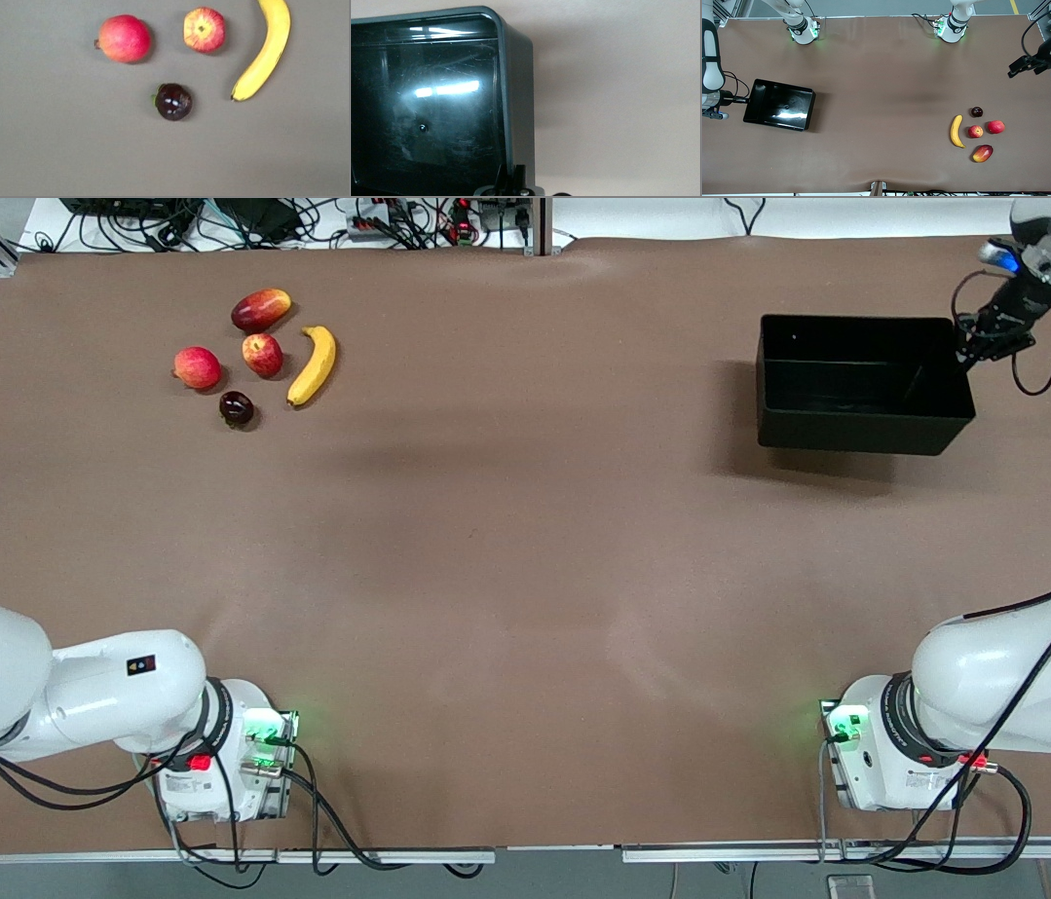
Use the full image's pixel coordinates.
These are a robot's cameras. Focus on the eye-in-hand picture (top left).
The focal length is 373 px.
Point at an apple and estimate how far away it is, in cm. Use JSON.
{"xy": [203, 28], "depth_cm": 56.2}
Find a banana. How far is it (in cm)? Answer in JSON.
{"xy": [268, 43], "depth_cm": 58.7}
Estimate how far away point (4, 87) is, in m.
0.65
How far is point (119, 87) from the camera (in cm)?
63.9
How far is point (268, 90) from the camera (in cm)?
63.0
